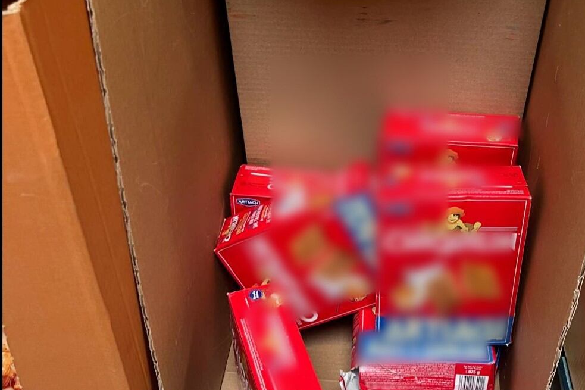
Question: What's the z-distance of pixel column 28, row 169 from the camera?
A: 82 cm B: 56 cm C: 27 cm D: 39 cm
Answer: A: 82 cm

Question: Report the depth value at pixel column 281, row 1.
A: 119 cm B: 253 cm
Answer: A: 119 cm

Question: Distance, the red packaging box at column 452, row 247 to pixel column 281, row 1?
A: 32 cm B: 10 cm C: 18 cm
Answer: A: 32 cm

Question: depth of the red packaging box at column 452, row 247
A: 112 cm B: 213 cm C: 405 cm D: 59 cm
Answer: A: 112 cm

